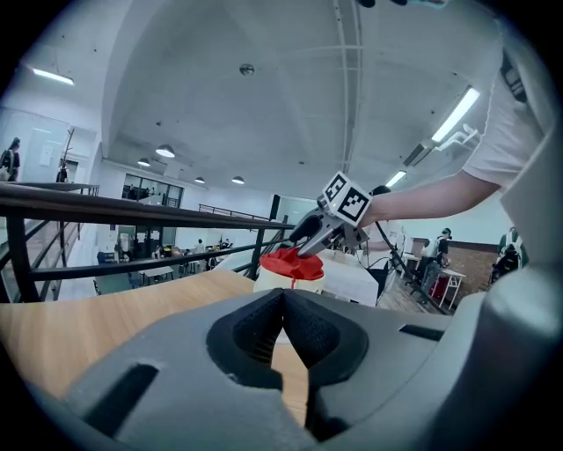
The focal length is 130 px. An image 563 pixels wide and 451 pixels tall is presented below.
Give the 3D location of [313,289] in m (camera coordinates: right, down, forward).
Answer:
(0.071, 0.148, 0.273)

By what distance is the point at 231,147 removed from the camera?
4.278 m

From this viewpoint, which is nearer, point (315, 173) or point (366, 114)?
point (366, 114)

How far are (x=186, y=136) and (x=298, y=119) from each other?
375.2cm

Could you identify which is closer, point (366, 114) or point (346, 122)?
point (366, 114)

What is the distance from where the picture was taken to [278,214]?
19.280 feet

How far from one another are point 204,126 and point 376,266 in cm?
502.7

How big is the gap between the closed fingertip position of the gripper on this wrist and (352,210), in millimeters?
185

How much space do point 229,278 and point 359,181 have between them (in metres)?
5.744

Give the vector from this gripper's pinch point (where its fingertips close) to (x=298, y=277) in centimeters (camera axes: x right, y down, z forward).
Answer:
(2.7, 6.0, 15.1)

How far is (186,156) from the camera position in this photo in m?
4.889

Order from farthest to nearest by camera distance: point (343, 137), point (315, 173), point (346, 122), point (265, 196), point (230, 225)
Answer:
point (265, 196), point (315, 173), point (343, 137), point (346, 122), point (230, 225)

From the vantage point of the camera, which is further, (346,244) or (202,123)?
(202,123)

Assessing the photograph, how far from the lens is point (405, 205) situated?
20.4 centimetres

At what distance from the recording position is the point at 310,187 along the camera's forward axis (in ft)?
17.085

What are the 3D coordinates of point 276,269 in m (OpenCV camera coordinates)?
(-0.011, 0.100, 0.275)

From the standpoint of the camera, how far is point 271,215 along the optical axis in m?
5.797

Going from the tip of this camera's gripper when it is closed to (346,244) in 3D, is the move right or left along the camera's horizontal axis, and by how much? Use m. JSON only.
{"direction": "right", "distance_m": 0.134}

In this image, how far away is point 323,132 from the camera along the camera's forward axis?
2992 millimetres

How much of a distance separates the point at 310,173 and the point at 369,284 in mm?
4868

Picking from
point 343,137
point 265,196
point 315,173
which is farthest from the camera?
point 265,196

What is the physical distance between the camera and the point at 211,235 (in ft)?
21.598

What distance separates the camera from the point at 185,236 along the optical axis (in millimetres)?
6205

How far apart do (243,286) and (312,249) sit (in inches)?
15.98

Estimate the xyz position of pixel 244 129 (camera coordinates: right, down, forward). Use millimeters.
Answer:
(-1048, -2685, 3280)

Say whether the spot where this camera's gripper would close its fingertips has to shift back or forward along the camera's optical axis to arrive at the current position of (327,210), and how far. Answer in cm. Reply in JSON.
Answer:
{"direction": "forward", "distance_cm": 15.7}

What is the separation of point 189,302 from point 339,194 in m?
0.504
